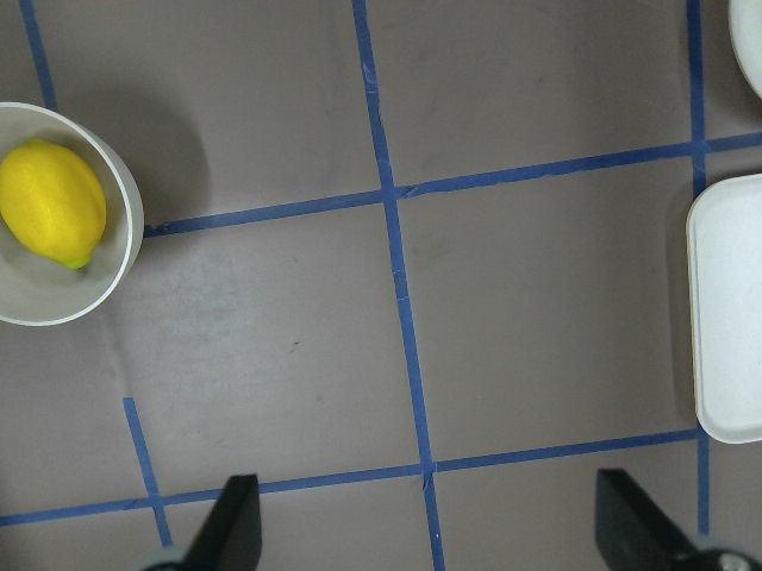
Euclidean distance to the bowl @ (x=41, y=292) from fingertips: 37.7 centimeters
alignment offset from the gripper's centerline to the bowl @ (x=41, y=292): left by 27.2 centimeters, then up by 2.4 centimeters
